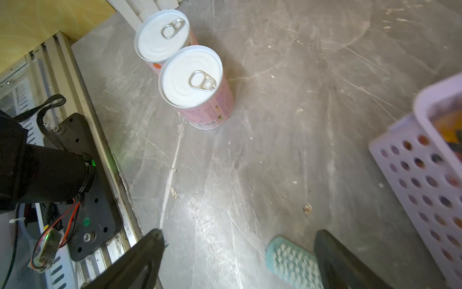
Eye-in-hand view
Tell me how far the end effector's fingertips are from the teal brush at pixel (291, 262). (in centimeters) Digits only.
11.2
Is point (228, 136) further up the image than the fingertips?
yes
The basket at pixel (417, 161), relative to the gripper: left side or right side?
right
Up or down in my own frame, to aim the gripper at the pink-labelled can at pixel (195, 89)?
up
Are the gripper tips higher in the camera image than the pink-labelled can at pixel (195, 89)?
no
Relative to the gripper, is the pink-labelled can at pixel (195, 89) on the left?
yes
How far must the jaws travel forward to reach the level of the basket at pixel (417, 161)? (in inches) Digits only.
1.8
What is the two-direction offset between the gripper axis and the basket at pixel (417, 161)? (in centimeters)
14.1 to the right, 2.1 up
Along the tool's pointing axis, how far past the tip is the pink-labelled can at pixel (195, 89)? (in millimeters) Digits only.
124
